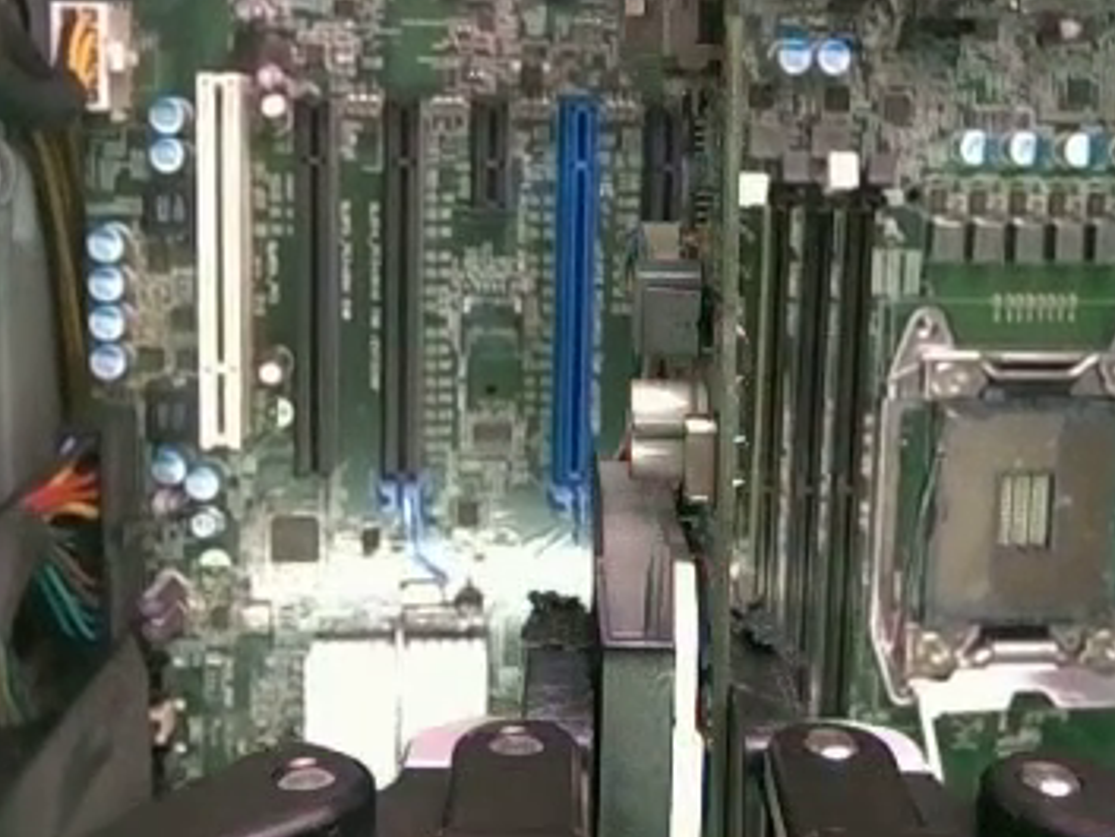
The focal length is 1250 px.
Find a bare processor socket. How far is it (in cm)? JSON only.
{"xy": [1024, 500], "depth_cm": 31.6}
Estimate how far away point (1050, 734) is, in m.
0.32
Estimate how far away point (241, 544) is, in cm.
30.1
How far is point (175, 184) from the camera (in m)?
0.29
